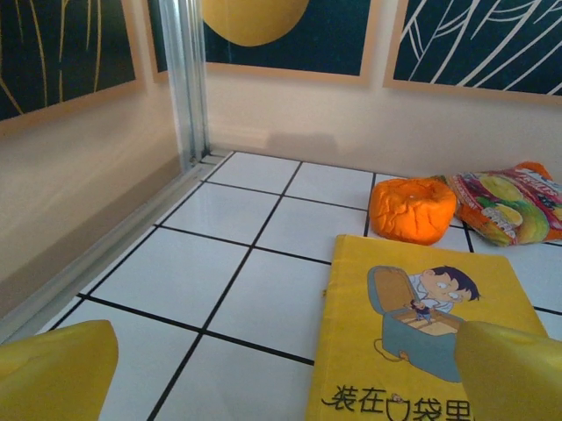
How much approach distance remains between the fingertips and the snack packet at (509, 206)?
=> 23.8 centimeters
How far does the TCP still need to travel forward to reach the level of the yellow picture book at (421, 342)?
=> 9.3 centimeters
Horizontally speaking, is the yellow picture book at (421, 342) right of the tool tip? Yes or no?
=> yes
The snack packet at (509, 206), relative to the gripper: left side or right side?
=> right
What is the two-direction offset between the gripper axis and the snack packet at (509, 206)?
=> 22.4 centimeters right, 7.3 centimeters down
